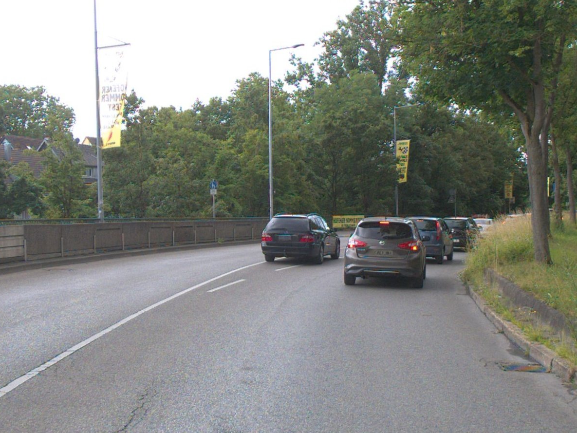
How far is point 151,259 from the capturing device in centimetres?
2458

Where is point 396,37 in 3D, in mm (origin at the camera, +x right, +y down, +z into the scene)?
(2494, -3937, 18234)

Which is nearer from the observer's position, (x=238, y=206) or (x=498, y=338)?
(x=498, y=338)

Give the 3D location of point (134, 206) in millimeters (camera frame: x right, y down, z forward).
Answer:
(-8946, -556, 45399)

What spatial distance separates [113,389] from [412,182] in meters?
70.4

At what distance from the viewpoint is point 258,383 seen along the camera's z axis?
741 centimetres

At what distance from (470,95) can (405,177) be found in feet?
171

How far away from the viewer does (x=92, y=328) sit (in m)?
10.5

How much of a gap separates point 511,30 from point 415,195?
60814 millimetres

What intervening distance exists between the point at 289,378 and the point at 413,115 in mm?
70172

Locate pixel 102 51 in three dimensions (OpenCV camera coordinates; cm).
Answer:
(-669, -563, 2800)

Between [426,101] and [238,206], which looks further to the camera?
[238,206]

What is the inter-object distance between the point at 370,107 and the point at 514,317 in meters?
57.4

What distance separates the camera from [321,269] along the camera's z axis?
74.1ft

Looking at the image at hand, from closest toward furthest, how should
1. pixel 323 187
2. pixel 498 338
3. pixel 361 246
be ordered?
1. pixel 498 338
2. pixel 361 246
3. pixel 323 187

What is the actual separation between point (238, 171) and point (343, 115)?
1512 centimetres

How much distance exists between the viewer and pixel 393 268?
1718 centimetres

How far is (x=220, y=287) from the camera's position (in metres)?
16.5

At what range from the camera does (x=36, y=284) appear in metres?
16.2

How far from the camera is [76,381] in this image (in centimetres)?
718

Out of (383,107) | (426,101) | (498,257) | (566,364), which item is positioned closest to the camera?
(566,364)

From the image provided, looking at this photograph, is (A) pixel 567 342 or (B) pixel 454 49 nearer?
(A) pixel 567 342

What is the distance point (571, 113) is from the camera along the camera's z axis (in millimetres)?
47789
